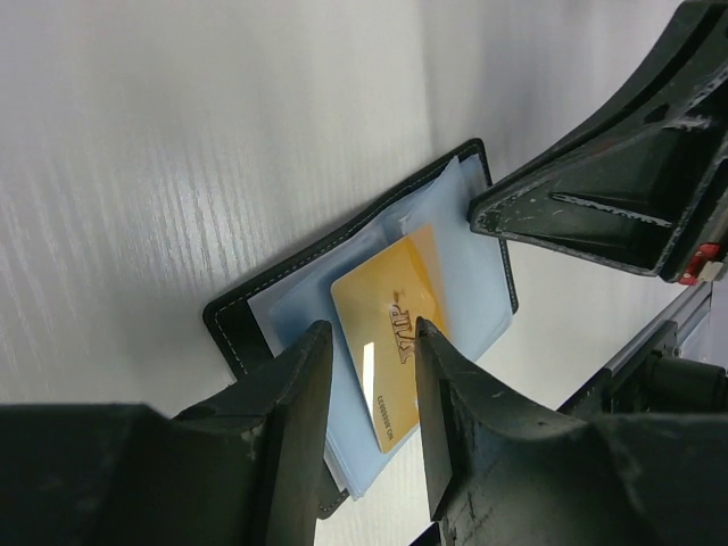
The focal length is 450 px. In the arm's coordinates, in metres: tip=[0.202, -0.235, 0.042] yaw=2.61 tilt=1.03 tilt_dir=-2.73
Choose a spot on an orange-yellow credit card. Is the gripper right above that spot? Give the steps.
Orange-yellow credit card: at (380, 298)
Spot straight below the gripper: (341, 323)
Error right in the image ≈ 0.017 m
Error up in the image ≈ 0.007 m
Image right, in the arm's axes = (cos(yaw), sin(yaw)) = (cos(2.61), sin(2.61)) = (-0.862, 0.507)
Image up, in the arm's axes = (-sin(yaw), cos(yaw)) = (-0.507, -0.862)
Move = error right · image right + error up · image up = 0.017 · (-0.862, 0.507) + 0.007 · (-0.507, -0.862) = (-0.018, 0.003) m
New position = tip + move = (0.202, -0.235) + (-0.018, 0.003) = (0.184, -0.232) m
Distance to move = √((-0.018)² + 0.003²) = 0.018 m
Lined up (within 0.02 m)? 0.018 < 0.02, so yes
